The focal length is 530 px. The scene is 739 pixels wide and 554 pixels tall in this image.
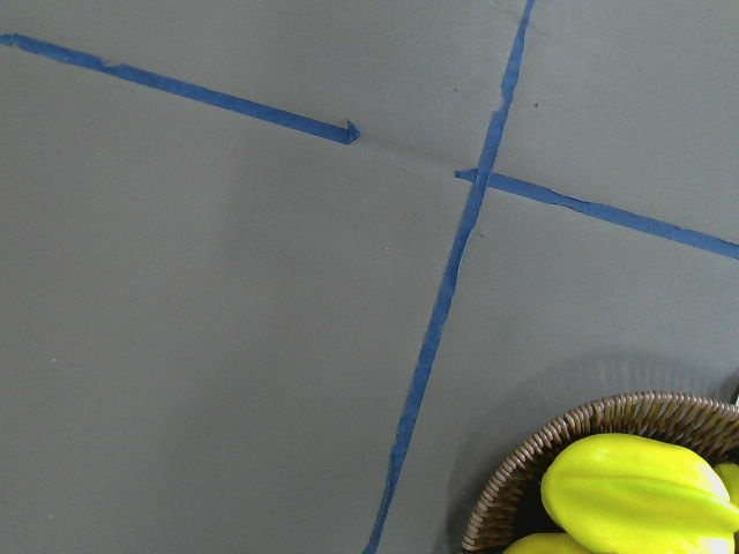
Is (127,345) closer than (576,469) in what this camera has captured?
No

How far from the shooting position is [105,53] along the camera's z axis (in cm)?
36.4

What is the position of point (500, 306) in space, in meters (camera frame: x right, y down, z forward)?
(0.084, 0.020, 0.348)

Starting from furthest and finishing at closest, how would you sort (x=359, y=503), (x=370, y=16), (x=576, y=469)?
(x=370, y=16) > (x=359, y=503) > (x=576, y=469)

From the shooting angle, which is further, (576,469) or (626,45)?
(626,45)

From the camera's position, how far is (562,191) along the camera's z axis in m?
0.353

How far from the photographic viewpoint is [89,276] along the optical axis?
35.4 cm

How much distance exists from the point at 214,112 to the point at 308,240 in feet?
0.356

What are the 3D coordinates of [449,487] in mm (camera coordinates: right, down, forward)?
(50, 135, 340)

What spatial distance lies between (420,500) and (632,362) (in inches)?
6.37

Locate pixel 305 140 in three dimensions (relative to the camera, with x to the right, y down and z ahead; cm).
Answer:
(-4.4, -9.0, 35.8)

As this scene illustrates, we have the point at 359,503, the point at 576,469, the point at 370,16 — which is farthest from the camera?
the point at 370,16

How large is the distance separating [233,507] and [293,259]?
16.4cm

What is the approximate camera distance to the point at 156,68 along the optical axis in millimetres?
363

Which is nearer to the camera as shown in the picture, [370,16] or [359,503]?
[359,503]

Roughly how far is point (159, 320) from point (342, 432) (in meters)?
0.140

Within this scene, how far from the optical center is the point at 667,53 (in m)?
0.359

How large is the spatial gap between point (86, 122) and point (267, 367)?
0.206m

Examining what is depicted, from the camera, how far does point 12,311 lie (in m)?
0.353

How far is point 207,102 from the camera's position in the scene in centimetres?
36.0

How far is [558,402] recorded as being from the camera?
34.3 cm

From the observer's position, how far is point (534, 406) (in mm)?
343
